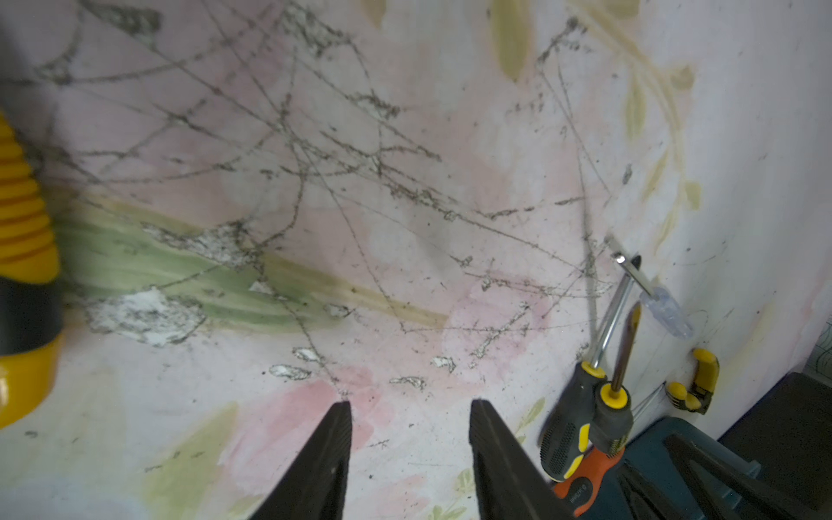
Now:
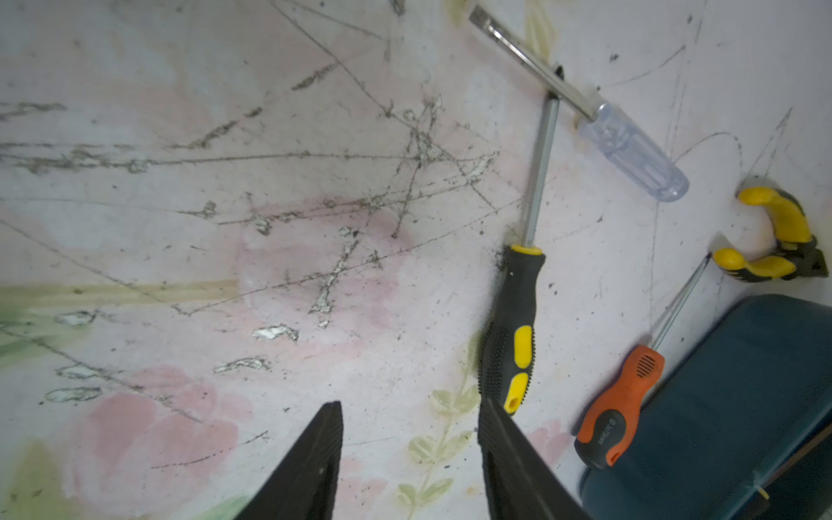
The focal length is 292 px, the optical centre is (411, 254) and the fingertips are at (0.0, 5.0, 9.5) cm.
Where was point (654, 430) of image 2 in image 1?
[603, 503]
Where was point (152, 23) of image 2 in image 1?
[519, 131]
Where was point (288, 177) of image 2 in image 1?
[518, 257]
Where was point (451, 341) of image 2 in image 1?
[527, 400]
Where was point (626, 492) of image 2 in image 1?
out of view
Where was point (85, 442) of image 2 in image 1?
[267, 416]
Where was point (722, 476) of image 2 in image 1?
out of view
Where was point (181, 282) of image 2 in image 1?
[417, 306]
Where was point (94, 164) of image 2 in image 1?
[429, 203]
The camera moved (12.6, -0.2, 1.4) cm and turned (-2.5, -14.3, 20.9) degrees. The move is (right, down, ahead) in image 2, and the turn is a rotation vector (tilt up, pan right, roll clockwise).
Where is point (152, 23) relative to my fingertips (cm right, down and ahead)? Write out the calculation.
Match in image 1: (519, 131)
Lens distortion: small
With the camera's turn undone = (519, 131) rotated by (2.5, 14.3, -20.9) degrees = (550, 51)
Parallax in x = 550 - 152 = 398 px
Pixels from centre = 550 - 411 = 139 px
Depth = (focal length · move right - pixels from centre · move ahead) / parallax = (292 · 12.6 - 139 · 1.4) / 398 = (3679.2 - 194.6) / 398 = 3484.6 / 398 = 8.8 cm
Right of the camera ≈ -7.9 cm
Down from the camera ≈ -6.5 cm
Offset = (right, down, depth) - fingertips = (-7.9, -6.5, 8.8) - (0.0, 5.0, 9.5) = (-7.9, -11.5, -0.7) cm
Between the fingers? no
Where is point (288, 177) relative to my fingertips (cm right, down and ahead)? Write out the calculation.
Match in image 1: (518, 257)
Lens distortion: small
With the camera's turn undone = (518, 257) rotated by (2.5, 14.3, -20.9) degrees = (600, 186)
Parallax in x = 600 - 288 = 312 px
Pixels from centre = 600 - 411 = 189 px
Depth = (focal length · move right - pixels from centre · move ahead) / parallax = (292 · 12.6 - 189 · 1.4) / 312 = (3679.2 - 264.6) / 312 = 3414.6 / 312 = 10.9 cm
Right of the camera ≈ -4.6 cm
Down from the camera ≈ -2.7 cm
Offset = (right, down, depth) - fingertips = (-4.6, -2.7, 10.9) - (0.0, 5.0, 9.5) = (-4.6, -7.7, 1.4) cm
Between the fingers? no
